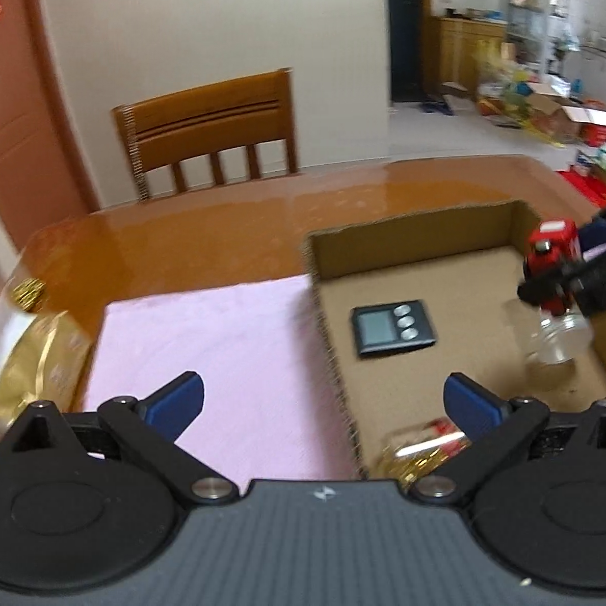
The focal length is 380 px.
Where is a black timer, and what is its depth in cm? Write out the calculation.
Location: (400, 326)
Endpoints: (354, 333), (430, 323)
Span in the image = √((430 − 354)² + (333 − 323)²) = 77 px
Actual span ≈ 6.8 cm
Distance from the camera = focal length × actual span / span in the image = 380 × 6.8 / 77 = 33.6 cm
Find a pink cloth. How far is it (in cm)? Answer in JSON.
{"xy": [270, 420], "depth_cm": 29.0}
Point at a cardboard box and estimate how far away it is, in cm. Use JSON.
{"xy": [456, 259], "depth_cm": 40.1}
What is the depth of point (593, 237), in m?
0.217
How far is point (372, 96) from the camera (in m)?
1.911
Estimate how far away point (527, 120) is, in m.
2.772
